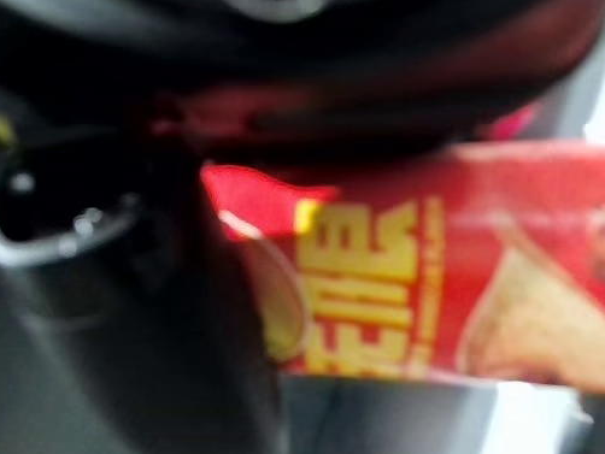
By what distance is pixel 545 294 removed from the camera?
7.8 cm

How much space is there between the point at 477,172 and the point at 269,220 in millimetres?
47

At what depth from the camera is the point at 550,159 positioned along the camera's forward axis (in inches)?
3.05

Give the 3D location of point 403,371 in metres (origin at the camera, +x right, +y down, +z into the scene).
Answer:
(0.023, 0.034, 0.083)

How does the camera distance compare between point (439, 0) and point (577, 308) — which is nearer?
point (439, 0)

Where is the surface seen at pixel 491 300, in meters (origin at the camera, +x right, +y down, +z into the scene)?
(0.042, 0.017, 0.080)

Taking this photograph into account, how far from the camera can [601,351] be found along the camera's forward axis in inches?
2.99

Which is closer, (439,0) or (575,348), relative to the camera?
(439,0)

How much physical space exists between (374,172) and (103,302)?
0.057 metres

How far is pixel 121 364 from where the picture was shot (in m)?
0.068

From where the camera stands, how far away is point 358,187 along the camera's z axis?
7.9cm

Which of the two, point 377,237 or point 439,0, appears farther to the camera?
point 377,237

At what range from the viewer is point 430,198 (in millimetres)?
77

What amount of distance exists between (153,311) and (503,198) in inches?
2.87

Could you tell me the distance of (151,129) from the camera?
59 mm

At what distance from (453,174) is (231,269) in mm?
51

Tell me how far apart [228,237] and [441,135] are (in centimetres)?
4.8

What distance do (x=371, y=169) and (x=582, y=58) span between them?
41 millimetres

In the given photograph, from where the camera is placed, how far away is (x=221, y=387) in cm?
7.3

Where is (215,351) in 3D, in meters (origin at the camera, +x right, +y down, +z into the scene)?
(-0.017, 0.024, 0.069)

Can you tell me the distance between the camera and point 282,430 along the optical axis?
0.089 m
